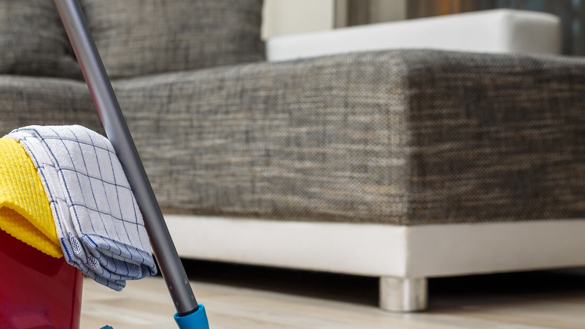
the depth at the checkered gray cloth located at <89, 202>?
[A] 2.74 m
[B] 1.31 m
[B] 1.31 m
